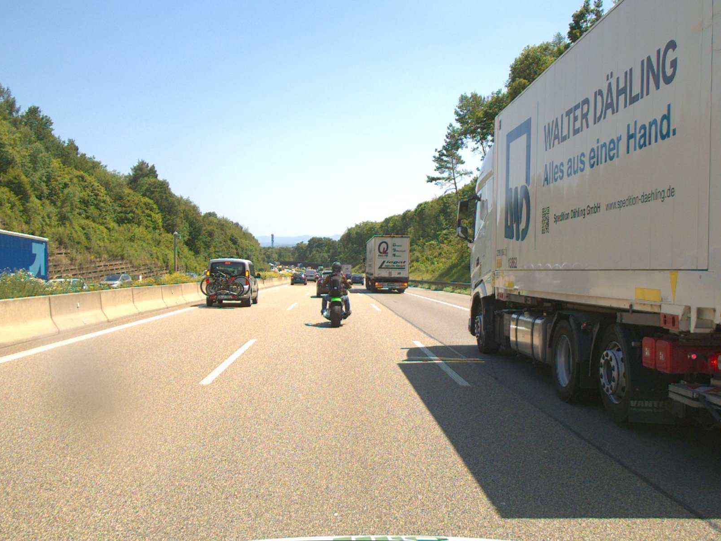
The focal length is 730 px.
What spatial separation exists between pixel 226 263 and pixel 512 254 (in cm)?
1829

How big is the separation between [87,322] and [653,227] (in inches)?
584

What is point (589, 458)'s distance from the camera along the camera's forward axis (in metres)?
5.96

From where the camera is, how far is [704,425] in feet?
19.6

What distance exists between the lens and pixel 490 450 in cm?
618

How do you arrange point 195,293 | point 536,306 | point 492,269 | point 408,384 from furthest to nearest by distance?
point 195,293 > point 492,269 > point 536,306 > point 408,384

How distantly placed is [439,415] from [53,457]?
12.3 feet

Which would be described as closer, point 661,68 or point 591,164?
point 661,68

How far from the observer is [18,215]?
69.7 metres

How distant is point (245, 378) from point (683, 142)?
633 cm

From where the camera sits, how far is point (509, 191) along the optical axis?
37.5ft

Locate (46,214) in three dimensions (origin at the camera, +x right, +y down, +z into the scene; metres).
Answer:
(-33.65, -5.72, 77.48)

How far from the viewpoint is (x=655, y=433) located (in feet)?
21.4

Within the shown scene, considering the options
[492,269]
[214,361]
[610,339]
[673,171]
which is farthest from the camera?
[492,269]

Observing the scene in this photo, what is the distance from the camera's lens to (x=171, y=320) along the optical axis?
21.1 metres

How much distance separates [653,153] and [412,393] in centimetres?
400

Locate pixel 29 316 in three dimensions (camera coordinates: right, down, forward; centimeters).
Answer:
(-677, 90, 1478)

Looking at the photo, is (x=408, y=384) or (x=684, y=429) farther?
(x=408, y=384)

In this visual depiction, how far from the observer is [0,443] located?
6260 mm

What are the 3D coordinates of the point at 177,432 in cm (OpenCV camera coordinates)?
(-168, 142, 666)

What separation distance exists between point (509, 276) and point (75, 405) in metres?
6.56

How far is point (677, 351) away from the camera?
6069 millimetres

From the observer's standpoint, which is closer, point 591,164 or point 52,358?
point 591,164
